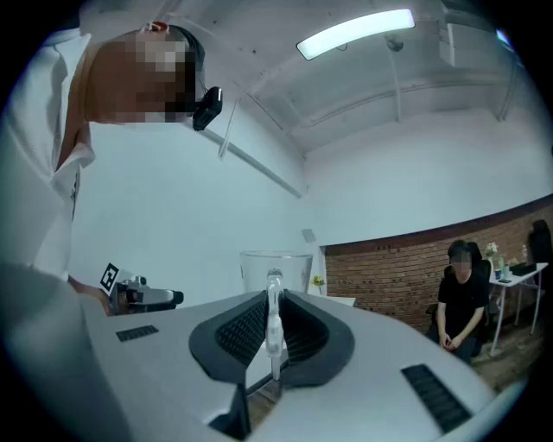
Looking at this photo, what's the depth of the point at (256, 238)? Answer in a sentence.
From the viewpoint of this photo, the point at (256, 238) is 106.4 cm away.
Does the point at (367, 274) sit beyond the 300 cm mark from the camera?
No.
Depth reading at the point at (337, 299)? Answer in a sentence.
The estimated depth of the point at (337, 299) from the camera is 124.1 cm.
